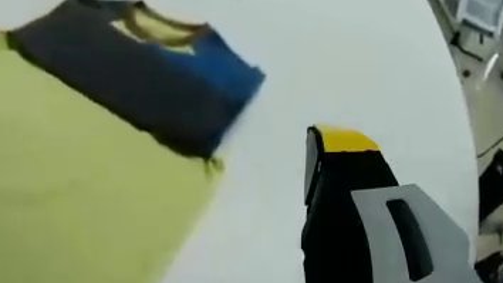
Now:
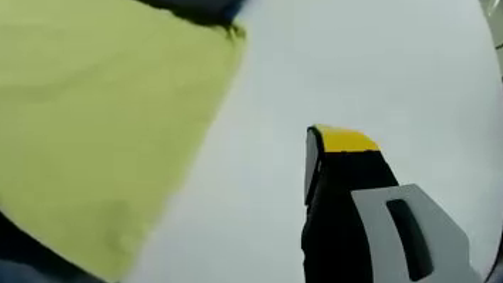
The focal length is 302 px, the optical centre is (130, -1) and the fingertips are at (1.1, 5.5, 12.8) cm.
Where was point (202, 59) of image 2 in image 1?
[177, 191]
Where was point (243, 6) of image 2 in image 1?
[226, 136]
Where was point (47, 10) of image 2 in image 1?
[28, 113]
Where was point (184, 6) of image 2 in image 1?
[165, 130]
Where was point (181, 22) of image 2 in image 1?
[160, 148]
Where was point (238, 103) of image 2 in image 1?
[206, 236]
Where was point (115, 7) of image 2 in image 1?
[97, 121]
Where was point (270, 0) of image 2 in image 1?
[255, 127]
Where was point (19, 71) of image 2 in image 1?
out of view
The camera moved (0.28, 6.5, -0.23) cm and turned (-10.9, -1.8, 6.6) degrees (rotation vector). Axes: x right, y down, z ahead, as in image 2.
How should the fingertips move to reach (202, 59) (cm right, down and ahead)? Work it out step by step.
Same point in image 1: (177, 191)
Lens distortion: too large to triangulate
Depth by eye ≈ 25.6 cm
Right of the camera ≈ 6.3 cm
Down from the camera ≈ 5.3 cm
From the fingertips = (right, down, depth) - fingertips = (6.3, 5.3, 25.6) - (1.1, 5.5, 12.8) = (5.2, -0.2, 12.8) cm
Between the fingers? no
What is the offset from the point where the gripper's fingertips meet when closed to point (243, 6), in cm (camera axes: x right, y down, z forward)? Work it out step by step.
Same point in image 1: (226, 136)
Lens distortion: too large to triangulate
Depth by eye ≈ 30.1 cm
Right of the camera ≈ 11.8 cm
Down from the camera ≈ 0.8 cm
From the fingertips = (right, down, depth) - fingertips = (11.8, 0.8, 30.1) - (1.1, 5.5, 12.8) = (10.7, -4.7, 17.3) cm
Between the fingers? no
